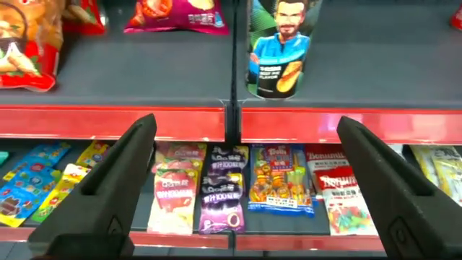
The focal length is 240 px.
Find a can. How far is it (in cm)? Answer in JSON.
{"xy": [283, 19], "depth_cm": 19.5}
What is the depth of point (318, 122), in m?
0.252
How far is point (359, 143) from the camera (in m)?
0.106
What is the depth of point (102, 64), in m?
0.319
